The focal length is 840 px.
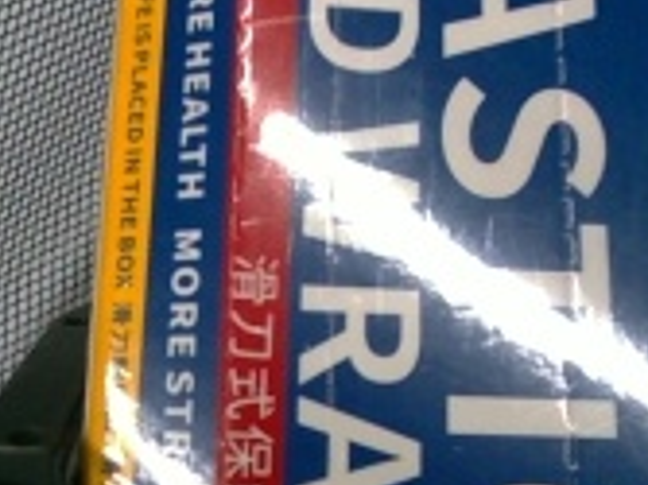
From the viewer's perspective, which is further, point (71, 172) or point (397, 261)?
point (71, 172)

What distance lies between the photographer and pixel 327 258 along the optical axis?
0.076 meters

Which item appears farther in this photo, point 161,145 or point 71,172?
point 71,172

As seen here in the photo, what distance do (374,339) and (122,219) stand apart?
0.026 meters

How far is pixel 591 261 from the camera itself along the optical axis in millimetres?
79

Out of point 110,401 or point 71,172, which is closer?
point 110,401

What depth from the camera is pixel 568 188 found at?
8.1cm

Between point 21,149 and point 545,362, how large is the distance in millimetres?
234

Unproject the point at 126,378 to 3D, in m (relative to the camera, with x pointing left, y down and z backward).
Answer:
(0.017, 0.012, -0.072)

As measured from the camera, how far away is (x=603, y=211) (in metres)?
0.080

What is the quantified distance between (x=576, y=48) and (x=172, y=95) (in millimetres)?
40

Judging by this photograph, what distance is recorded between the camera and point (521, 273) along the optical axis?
7.8 centimetres

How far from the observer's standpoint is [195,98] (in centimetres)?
8.0

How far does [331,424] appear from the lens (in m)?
0.072

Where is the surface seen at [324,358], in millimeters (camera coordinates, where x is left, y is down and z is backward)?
(0, 10, -73)

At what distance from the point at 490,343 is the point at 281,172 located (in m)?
0.025

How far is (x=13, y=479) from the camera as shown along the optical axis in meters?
0.068

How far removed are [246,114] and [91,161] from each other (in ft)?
0.653

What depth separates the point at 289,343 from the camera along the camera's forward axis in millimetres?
73

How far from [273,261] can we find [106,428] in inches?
0.81

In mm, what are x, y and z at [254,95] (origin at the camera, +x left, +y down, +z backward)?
(7, -14, -81)
